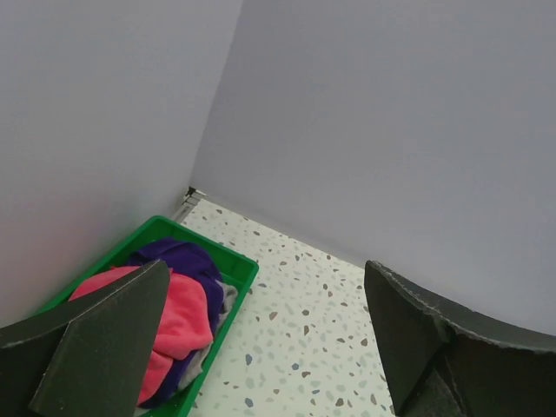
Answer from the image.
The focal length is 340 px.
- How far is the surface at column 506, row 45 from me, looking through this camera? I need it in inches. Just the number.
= 26.2
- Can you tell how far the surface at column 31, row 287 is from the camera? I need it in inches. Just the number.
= 17.1
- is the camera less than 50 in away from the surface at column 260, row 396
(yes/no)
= yes
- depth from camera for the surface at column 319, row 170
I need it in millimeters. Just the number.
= 863
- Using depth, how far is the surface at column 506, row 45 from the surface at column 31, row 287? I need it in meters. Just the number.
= 0.911
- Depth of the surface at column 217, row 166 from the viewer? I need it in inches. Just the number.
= 35.9
